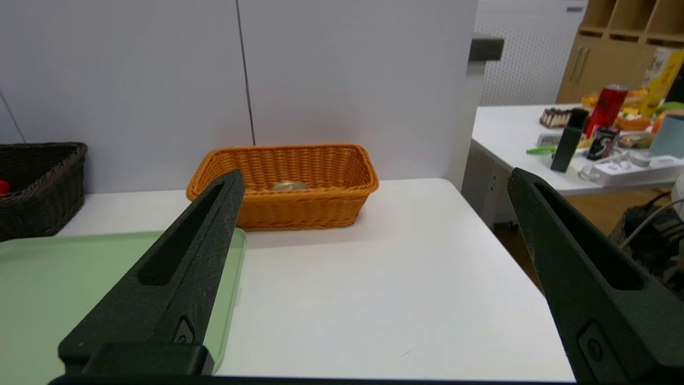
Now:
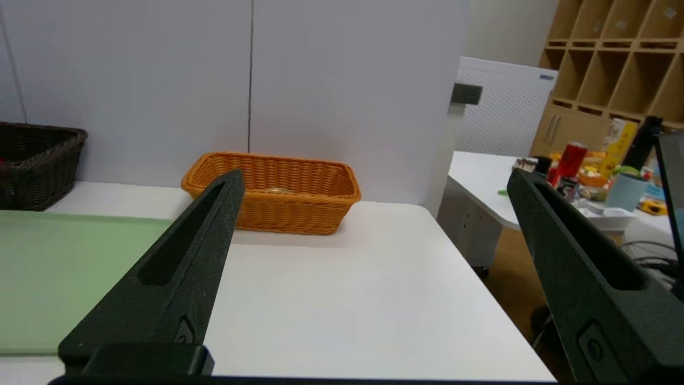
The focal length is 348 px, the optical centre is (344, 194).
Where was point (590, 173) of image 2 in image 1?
[629, 116]
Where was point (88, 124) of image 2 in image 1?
[85, 135]
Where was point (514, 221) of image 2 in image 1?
hidden
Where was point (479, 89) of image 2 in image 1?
[500, 42]
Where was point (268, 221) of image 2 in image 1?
[282, 220]
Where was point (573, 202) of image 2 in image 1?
[613, 155]
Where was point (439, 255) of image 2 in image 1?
[469, 237]
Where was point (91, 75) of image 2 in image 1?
[77, 84]
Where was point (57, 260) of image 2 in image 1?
[74, 290]
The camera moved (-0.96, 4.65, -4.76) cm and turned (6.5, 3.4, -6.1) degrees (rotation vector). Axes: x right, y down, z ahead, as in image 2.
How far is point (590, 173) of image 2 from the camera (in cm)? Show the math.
In image 1: (629, 116)
Lens distortion: small
With the camera's turn undone = (629, 116) rotated by (-6.5, -3.4, 6.1) degrees = (597, 187)
Disparity in y = 187 - 173 = 14 px
Pixels from centre = 187 - 194 = -7 px
Depth = (focal length × move down - pixels from centre × move ahead) / disparity = (348 × 4.65 - (-7) × (-4.76)) / 14 = (1618.2 - 33.32) / 14 = 1584.88 / 14 = 113.2 cm
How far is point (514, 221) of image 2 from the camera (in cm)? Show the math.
In image 1: hidden, so can't triangulate
Depth ≈ 80.0 cm
